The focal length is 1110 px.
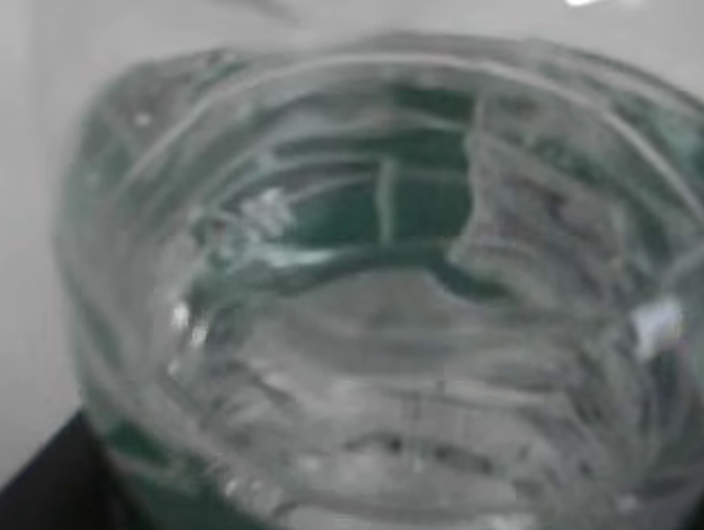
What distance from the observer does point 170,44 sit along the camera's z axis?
267 mm

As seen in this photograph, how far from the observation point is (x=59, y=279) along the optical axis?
0.207 m

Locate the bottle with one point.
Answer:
(440, 175)

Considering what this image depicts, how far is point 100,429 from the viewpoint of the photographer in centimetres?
11.4

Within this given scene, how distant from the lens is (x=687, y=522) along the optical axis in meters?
0.109

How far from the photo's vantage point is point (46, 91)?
0.254m

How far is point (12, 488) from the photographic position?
0.334 feet
